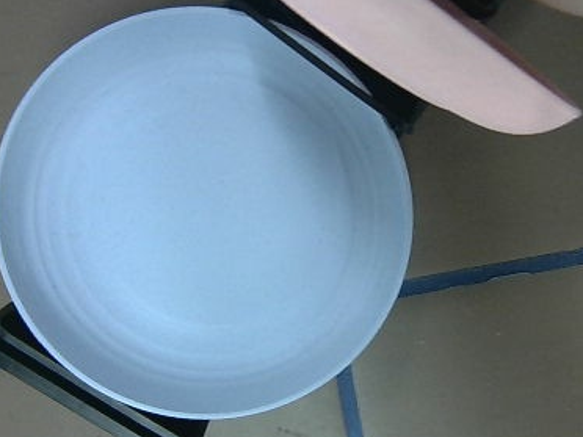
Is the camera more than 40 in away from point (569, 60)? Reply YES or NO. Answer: NO
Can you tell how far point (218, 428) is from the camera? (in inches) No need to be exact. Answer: The camera is 17 in from point (218, 428).
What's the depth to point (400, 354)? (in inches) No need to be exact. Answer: It's 17 in away.
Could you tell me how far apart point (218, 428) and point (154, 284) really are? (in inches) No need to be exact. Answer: Just about 4 in.
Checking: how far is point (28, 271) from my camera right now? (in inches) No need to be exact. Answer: Around 14 in.
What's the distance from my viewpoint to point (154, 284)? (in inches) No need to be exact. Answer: 16 in from the camera.
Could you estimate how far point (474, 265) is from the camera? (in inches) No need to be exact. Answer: Approximately 17 in.
